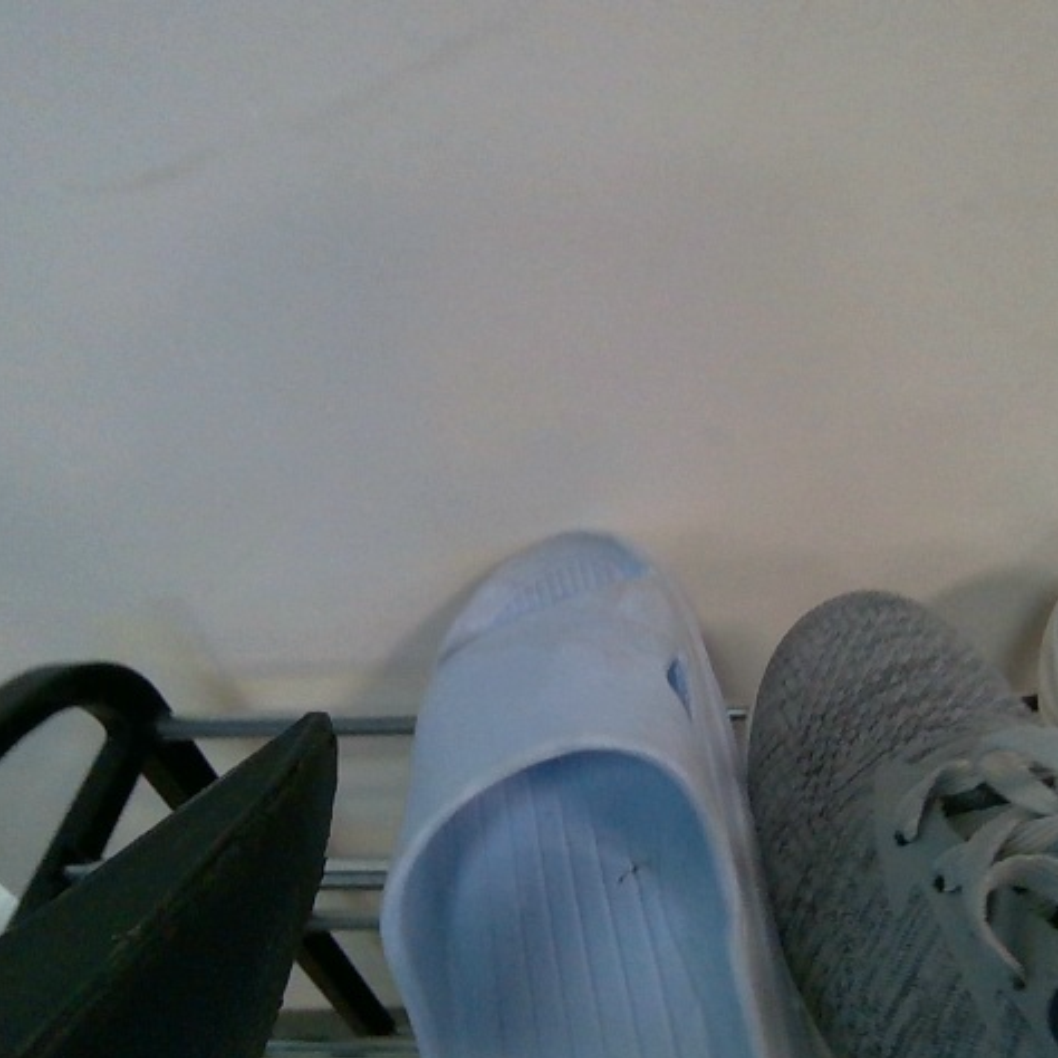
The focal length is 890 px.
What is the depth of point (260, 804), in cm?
8.0
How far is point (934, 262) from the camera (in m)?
0.25
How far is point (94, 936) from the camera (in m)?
0.06
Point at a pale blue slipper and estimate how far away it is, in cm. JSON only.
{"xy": [570, 829], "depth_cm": 25.0}
